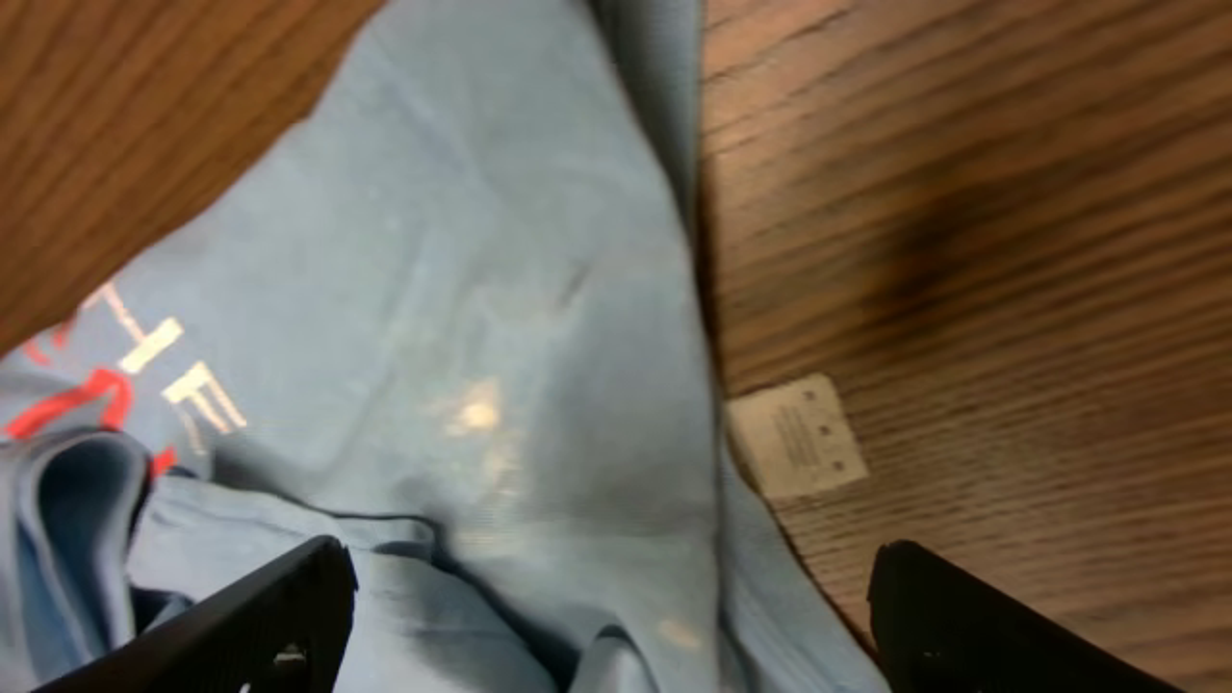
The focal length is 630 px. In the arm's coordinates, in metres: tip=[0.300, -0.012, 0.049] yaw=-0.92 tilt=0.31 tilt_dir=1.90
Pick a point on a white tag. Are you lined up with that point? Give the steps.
White tag: pixel (797, 443)
Spot straight below the gripper: (677, 424)
Gap right in the image ≈ 0.027 m
Gap up in the image ≈ -0.004 m
Image right, in the arm's axes = (cos(yaw), sin(yaw)) = (cos(-0.92), sin(-0.92)) = (0.606, -0.796)
Image up, in the arm's axes = (-sin(yaw), cos(yaw)) = (0.796, 0.606)
Move = gap right × image right + gap up × image up = 0.027 × (0.606, -0.796) + (-0.004) × (0.796, 0.606) = (0.013, -0.024) m
New position = tip + move = (0.300, -0.012) + (0.013, -0.024) = (0.313, -0.036) m
Distance to move = √(0.013² + (-0.024)²) = 0.027 m
Lined up (within 0.02 m)? 0.027 ≥ 0.02, so no
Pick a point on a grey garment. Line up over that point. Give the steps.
Grey garment: pixel (426, 357)
Spot straight below the gripper: (677, 424)
Gap right in the image ≈ -0.065 m
Gap up in the image ≈ 0.008 m
Image right, in the arm's axes = (cos(yaw), sin(yaw)) = (cos(-0.92), sin(-0.92)) = (0.606, -0.796)
Image up, in the arm's axes = (-sin(yaw), cos(yaw)) = (0.796, 0.606)
Move = gap right × image right + gap up × image up = -0.065 × (0.606, -0.796) + 0.008 × (0.796, 0.606) = (-0.033, 0.057) m
New position = tip + move = (0.300, -0.012) + (-0.033, 0.057) = (0.267, 0.045) m
Distance to move = √((-0.033)² + 0.057²) = 0.066 m
Lined up before the move (within 0.02 m)? 0.066 ≥ 0.02, so no
